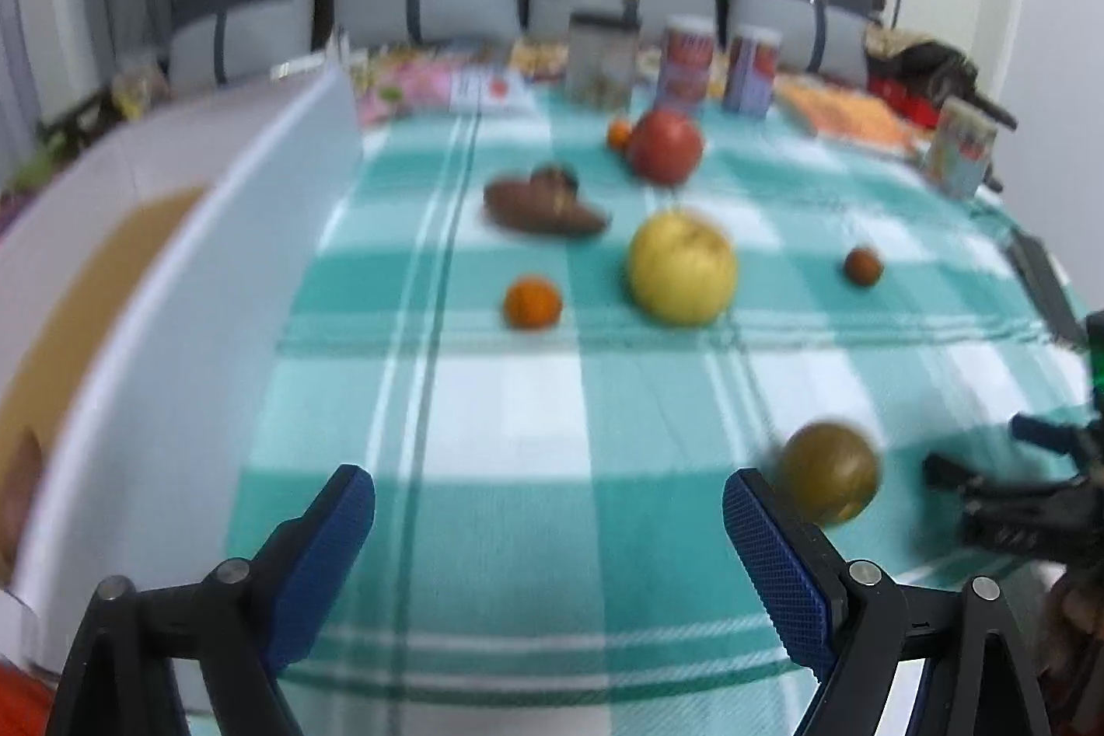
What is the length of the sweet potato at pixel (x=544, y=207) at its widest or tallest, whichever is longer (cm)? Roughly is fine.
It comes to about 8 cm.
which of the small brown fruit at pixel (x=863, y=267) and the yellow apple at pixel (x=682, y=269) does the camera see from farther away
Looks like the small brown fruit.
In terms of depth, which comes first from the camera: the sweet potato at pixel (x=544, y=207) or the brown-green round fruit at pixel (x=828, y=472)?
Closer: the brown-green round fruit
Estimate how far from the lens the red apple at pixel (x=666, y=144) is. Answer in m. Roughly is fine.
Close to 0.36 m.
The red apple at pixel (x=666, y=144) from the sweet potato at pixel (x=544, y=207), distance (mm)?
approx 127 mm
